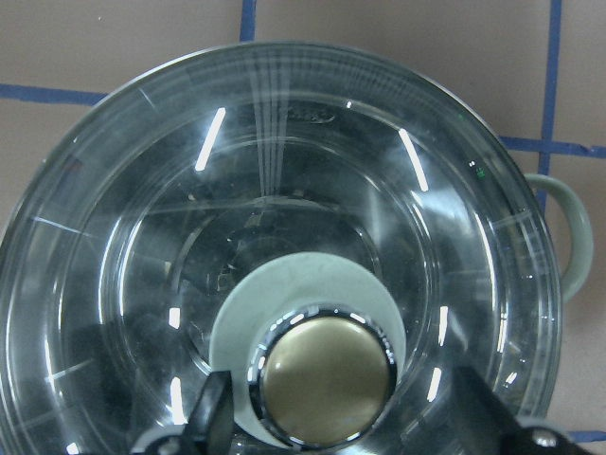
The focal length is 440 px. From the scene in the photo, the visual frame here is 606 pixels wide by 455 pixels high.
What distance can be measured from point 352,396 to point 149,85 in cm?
14.0

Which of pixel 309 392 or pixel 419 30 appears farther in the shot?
pixel 419 30

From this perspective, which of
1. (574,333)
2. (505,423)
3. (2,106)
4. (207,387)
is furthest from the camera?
(574,333)

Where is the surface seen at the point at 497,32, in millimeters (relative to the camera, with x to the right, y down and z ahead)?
(146, -149, 336)

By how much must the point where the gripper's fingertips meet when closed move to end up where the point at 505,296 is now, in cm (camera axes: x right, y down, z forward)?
(8.0, -2.6, 4.2)

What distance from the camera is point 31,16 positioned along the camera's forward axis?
0.284m

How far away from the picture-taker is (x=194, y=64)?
177 millimetres

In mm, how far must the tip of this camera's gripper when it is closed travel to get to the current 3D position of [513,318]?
95

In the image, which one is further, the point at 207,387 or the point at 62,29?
the point at 62,29

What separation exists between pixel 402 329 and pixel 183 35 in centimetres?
25.0

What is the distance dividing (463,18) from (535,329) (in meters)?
0.243

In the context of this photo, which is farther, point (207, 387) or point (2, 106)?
point (2, 106)

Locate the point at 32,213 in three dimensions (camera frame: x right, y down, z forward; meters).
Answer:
(-0.107, -0.005, 0.170)

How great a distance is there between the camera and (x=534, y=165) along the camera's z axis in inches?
13.63

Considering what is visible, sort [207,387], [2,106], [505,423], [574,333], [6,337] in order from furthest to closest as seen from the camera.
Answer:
1. [574,333]
2. [2,106]
3. [6,337]
4. [207,387]
5. [505,423]

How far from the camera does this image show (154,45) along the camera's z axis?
297mm

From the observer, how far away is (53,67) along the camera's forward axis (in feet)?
0.944

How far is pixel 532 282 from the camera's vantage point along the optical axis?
0.651ft

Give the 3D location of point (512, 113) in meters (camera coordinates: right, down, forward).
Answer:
(0.160, -0.088, 0.341)

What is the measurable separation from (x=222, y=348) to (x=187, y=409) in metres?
0.084

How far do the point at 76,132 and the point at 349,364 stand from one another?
137mm

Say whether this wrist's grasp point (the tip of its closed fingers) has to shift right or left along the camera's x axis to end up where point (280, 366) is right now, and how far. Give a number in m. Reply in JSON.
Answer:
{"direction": "left", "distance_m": 0.019}

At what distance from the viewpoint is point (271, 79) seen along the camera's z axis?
0.185 metres

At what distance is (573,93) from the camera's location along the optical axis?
1.144ft

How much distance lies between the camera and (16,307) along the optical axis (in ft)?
0.552

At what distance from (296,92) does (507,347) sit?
5.96 inches

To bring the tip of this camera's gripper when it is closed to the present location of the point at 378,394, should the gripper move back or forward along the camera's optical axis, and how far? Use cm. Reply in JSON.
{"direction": "back", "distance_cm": 3.0}
